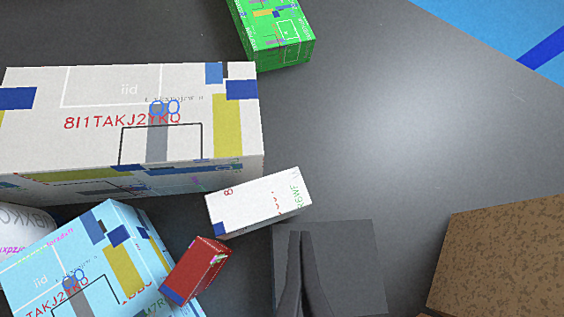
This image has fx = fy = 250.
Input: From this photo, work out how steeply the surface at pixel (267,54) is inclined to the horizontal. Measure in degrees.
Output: 90°
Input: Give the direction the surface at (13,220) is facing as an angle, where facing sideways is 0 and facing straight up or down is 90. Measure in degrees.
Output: 0°
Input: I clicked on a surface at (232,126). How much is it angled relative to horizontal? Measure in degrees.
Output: 0°
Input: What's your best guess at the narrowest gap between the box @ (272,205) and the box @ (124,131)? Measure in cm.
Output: 0.6 centimeters
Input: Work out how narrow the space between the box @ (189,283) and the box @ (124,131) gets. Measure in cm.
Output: 4.7 centimeters
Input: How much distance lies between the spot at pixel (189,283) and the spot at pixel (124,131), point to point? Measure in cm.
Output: 10.3 centimeters
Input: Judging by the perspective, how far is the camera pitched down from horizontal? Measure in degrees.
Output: 69°
